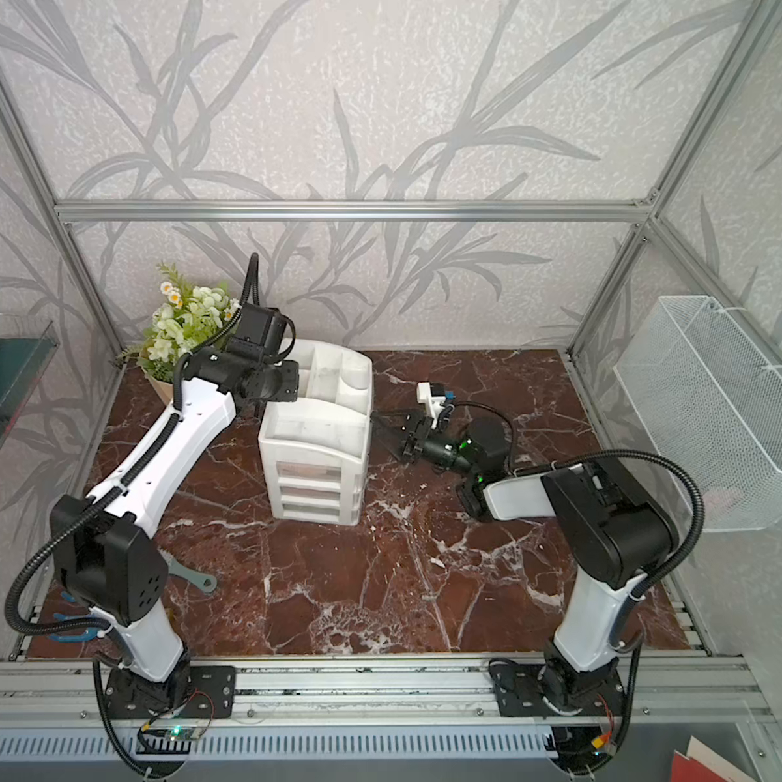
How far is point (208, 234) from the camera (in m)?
1.029
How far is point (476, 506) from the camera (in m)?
0.758
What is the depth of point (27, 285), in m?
0.915
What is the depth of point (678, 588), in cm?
90.1
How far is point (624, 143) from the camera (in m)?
0.883
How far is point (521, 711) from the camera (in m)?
0.730
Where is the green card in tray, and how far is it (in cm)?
(6, 367), 77.7 cm
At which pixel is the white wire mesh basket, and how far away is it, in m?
(754, 438), 0.618 m
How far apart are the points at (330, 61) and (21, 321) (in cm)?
70.8
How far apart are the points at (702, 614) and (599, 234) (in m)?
0.765
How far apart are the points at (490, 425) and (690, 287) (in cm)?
46.8
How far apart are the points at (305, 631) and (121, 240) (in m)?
0.860
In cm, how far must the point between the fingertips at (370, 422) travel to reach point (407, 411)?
8.4
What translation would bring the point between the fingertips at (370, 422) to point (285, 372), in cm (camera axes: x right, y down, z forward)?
-14.2, -8.5, -11.1
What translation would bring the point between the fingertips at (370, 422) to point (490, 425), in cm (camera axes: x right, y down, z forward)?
17.8, -0.2, -10.7
